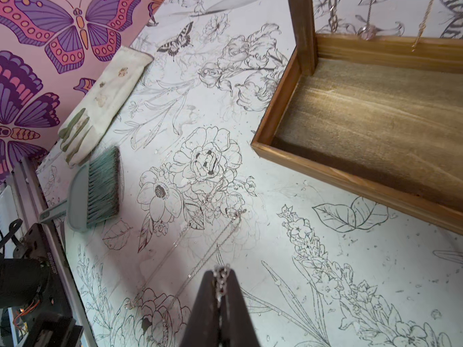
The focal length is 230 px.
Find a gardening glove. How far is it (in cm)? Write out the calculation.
Pixel: (88, 121)
Opposite edges: (66, 152), (141, 52)
Apparent size = √((141 - 66)² + (152 - 52)²) = 125 px
True size ≈ 24.5 cm
Distance = focal length · true size / apparent size = 230 · 24.5 / 125 = 45.1 cm
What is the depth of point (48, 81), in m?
0.52
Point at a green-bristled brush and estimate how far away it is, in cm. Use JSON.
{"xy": [93, 194], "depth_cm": 38.5}
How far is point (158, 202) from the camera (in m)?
0.33
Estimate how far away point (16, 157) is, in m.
0.55
